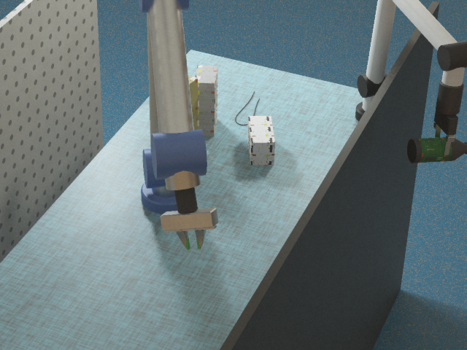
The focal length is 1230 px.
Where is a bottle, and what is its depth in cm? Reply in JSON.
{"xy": [434, 150], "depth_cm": 308.0}
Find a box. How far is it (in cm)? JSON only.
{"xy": [207, 98], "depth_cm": 332.4}
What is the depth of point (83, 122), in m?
3.959
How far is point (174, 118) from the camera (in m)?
2.650
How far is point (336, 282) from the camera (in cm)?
300.6
